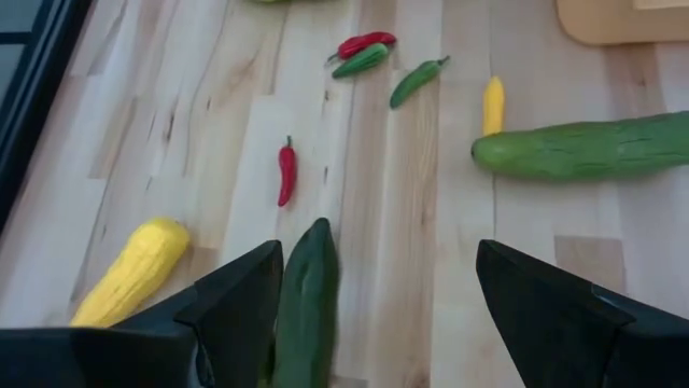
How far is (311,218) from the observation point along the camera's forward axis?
291 millimetres

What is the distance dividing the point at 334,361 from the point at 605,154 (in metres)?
0.24

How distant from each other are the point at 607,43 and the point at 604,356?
33.2 centimetres

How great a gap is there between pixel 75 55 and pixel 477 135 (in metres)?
0.44

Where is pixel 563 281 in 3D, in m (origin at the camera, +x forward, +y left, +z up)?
(0.076, -0.047, -0.018)

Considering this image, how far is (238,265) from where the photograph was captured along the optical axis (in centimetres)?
8.6

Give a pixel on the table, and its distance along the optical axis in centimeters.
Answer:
(431,216), 27.8 centimeters

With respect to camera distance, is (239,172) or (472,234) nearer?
(472,234)

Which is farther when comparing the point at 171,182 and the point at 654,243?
the point at 171,182

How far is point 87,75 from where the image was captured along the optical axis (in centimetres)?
37.4

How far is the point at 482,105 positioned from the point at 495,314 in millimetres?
245

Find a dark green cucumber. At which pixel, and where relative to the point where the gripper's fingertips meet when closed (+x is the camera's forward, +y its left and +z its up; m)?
[305, 301], offset (0.136, 0.040, -0.054)

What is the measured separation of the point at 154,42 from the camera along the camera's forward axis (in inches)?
14.76

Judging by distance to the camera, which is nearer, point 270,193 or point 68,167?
point 270,193

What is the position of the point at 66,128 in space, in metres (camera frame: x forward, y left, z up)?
(0.356, 0.291, 0.071)

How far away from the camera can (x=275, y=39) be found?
353 millimetres

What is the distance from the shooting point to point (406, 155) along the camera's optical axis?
0.971ft

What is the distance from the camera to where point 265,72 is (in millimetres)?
342

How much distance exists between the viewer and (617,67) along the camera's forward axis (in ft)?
0.96
